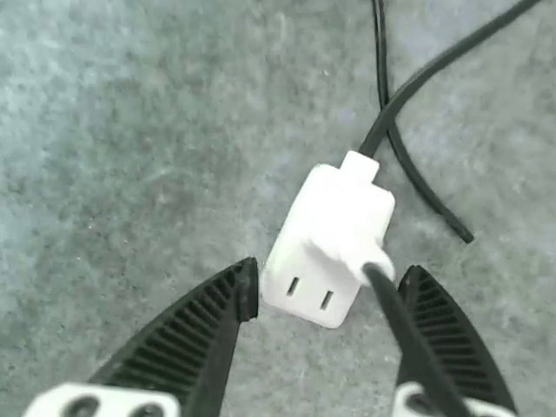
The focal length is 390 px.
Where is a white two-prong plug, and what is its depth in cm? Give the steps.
Position in the image: (336, 223)
Edge pixels: (307, 319), (378, 164)
Size in pixels = √((378 - 307)² + (319 - 164)²) = 170 px
True size ≈ 5.6 cm
Depth = focal length · true size / size in pixels = 390 · 5.6 / 170 = 12.8 cm
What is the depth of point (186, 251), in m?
0.146
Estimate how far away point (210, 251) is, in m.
0.146
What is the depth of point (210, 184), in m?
0.142
